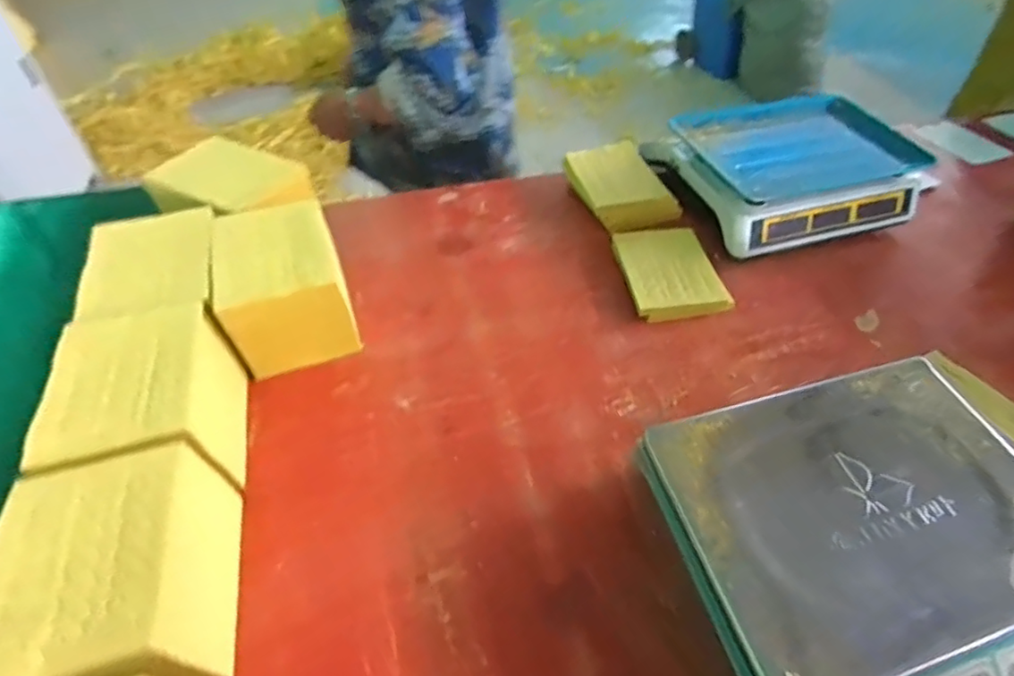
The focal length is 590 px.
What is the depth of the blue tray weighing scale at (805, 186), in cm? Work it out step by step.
Opposite edges: (639, 149), (934, 164)
Physical span ≈ 44.7 cm
Span in the image = √((934 - 639)² + (164 - 149)²) = 295 px
Distance = focal length × physical span / span in the image = 590 × 44.7 / 295 = 89.4 cm
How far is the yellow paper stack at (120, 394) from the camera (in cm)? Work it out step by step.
Opposite edges: (26, 436), (246, 434)
Physical span ≈ 20.9 cm
Span in the image = √((246 - 26)² + (436 - 434)²) = 220 px
Distance = focal length × physical span / span in the image = 590 × 20.9 / 220 = 56.0 cm
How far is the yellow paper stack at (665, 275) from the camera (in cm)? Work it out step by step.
Opposite edges: (611, 236), (734, 305)
Physical span ≈ 18.9 cm
Span in the image = √((734 - 611)² + (305 - 236)²) = 141 px
Distance = focal length × physical span / span in the image = 590 × 18.9 / 141 = 79.1 cm
